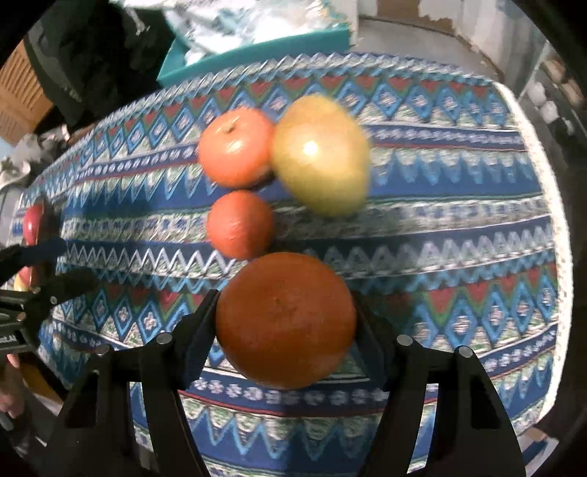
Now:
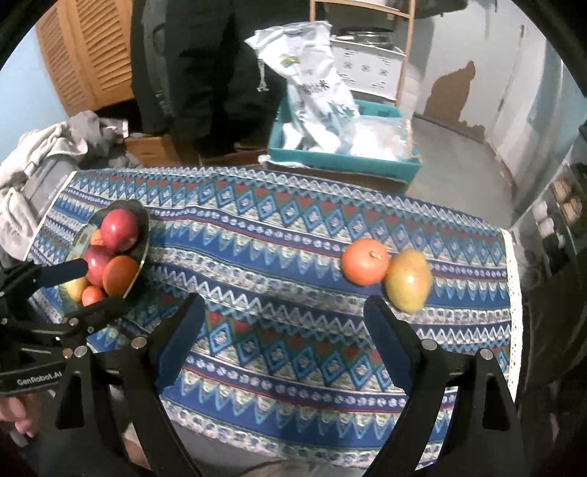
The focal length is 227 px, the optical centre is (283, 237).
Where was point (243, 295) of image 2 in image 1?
[113, 250]
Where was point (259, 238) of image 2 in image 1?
[126, 174]
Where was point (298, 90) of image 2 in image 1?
[178, 12]
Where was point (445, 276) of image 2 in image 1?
[416, 146]
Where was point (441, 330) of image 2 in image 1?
[428, 244]
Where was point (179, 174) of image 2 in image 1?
[77, 148]
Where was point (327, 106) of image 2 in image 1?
[215, 13]
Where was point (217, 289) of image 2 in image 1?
[92, 250]
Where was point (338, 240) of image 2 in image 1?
hidden
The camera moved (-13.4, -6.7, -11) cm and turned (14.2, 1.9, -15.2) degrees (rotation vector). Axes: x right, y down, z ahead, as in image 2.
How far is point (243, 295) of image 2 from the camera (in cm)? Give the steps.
In image 1: (113, 250)
Lens distortion: too large to triangulate
Estimated depth ≈ 28.7 cm
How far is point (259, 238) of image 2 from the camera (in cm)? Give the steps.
In image 1: (126, 174)
Lens distortion: too large to triangulate
Estimated depth ≈ 32.9 cm
